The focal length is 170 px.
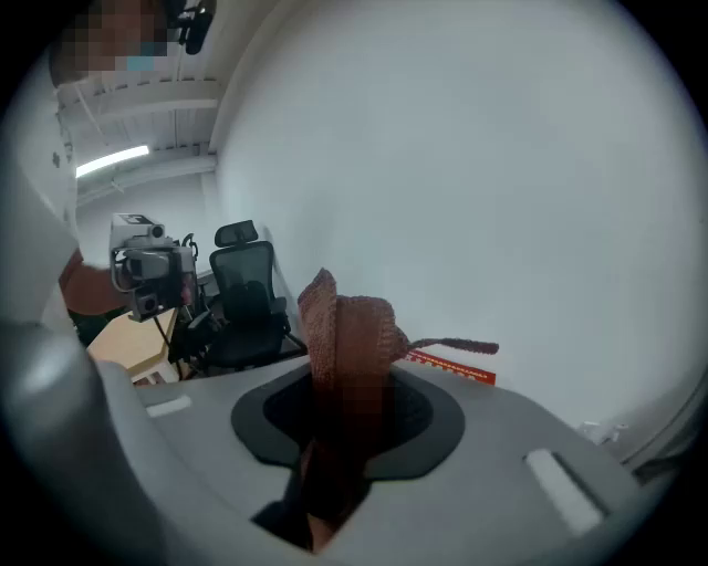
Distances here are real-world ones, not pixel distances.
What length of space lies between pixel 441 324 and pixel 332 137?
0.749 m

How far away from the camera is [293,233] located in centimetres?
83.7

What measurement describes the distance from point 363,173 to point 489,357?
68.2cm

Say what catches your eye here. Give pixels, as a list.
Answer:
- brown knitted cloth [345, 331]

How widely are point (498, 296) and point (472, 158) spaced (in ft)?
1.094

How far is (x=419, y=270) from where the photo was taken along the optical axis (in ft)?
1.530

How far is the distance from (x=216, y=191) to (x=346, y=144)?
2863 millimetres

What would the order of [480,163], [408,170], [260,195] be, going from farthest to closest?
[260,195]
[408,170]
[480,163]

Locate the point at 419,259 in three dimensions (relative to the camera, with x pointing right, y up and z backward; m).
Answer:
(0.186, 0.060, -0.455)

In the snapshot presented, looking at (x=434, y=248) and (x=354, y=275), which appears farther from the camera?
(x=354, y=275)

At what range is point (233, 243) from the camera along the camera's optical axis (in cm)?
101.5

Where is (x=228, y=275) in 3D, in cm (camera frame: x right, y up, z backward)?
(-87.9, 3.2, -100.9)

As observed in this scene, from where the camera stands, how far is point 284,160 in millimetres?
720

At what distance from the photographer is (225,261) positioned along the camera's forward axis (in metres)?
1.002

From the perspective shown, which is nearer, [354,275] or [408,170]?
[408,170]

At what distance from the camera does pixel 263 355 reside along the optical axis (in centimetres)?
79.3

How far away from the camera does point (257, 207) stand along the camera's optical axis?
1.059 meters

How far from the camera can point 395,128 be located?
36.7cm
